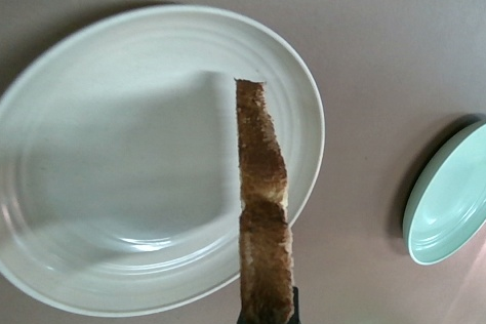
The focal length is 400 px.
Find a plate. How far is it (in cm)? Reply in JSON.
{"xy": [105, 187], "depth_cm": 21.4}
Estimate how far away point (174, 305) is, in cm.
26.9
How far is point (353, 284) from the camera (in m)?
0.464
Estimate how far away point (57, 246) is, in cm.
21.7
